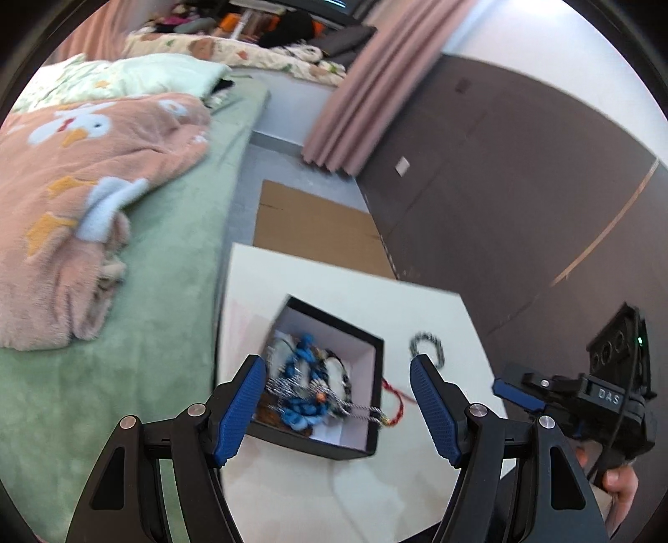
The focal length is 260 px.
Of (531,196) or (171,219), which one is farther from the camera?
(531,196)

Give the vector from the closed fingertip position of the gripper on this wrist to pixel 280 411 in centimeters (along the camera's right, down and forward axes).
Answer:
(-4.6, 6.7, 6.5)

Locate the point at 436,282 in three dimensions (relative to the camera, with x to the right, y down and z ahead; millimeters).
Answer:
(410, -33, 997)

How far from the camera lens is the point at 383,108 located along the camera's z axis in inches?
50.07

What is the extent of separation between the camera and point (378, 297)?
1.227ft

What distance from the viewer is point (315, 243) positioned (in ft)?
3.63

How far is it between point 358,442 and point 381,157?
166.7 centimetres

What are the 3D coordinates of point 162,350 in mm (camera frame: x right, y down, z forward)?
(-158, 54, 190)

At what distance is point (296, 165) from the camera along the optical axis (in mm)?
1502

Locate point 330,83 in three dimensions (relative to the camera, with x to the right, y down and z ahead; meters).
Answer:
(-0.032, -1.253, 1.183)

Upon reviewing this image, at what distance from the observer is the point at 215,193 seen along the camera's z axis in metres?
0.36

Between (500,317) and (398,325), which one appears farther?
(500,317)

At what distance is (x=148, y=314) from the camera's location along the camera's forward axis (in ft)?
0.66

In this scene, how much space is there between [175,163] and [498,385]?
51.2 centimetres

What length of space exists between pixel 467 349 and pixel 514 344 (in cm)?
41.2

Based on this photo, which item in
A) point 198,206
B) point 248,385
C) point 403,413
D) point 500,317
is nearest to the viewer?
point 248,385

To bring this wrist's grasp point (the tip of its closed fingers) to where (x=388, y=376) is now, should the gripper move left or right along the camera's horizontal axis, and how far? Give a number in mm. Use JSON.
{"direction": "right", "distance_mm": 64}

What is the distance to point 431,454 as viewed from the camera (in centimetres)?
25.0

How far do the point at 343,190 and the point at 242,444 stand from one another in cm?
160.2

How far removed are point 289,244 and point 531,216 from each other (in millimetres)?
923

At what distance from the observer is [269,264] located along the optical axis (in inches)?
12.30

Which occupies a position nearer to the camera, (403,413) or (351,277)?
(403,413)

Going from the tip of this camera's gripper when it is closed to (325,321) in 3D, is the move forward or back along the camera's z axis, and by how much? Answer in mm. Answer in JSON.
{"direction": "forward", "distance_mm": 108}

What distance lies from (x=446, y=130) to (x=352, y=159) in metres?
0.70

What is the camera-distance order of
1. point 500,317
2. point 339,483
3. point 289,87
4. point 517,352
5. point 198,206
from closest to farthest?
point 339,483
point 198,206
point 517,352
point 500,317
point 289,87

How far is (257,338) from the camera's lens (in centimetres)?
24.7

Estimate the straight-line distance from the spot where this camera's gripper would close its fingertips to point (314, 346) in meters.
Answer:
0.14
